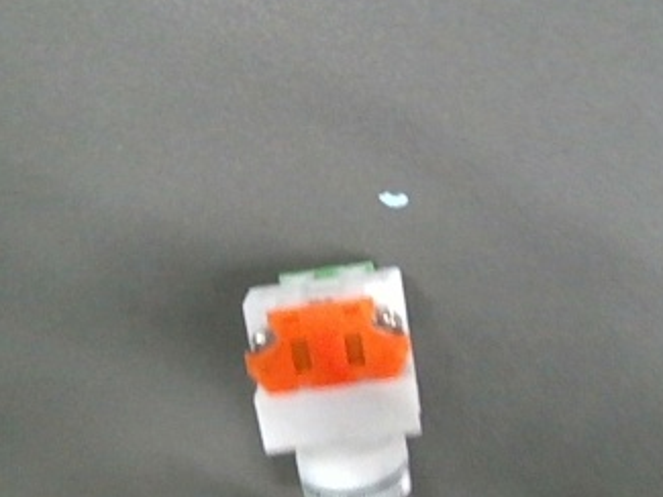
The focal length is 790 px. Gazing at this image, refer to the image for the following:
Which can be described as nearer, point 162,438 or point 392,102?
point 392,102

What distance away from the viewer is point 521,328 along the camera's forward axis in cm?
19.9

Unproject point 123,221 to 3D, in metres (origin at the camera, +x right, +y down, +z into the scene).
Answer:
(-0.051, -0.007, 0.197)

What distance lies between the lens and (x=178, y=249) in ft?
0.65

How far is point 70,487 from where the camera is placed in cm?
21.7

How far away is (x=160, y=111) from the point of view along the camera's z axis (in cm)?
19.0

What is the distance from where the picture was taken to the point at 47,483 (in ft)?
0.71

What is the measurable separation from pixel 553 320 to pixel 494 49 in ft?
0.23

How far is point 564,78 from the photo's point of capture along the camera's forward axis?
0.18 m

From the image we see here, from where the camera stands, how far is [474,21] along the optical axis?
181 mm

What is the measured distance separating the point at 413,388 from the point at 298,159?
2.39 inches

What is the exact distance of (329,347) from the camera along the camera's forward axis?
173 millimetres

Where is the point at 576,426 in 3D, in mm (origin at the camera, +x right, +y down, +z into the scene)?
(65, 47, 205)

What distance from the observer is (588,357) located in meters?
0.20

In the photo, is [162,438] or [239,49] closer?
[239,49]

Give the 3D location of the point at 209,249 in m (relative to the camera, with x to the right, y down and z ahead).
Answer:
(-0.030, 0.000, 0.198)

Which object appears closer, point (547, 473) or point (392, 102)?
point (392, 102)

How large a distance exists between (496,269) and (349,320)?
0.04 meters

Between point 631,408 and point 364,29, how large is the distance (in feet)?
0.39

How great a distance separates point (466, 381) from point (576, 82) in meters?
0.08
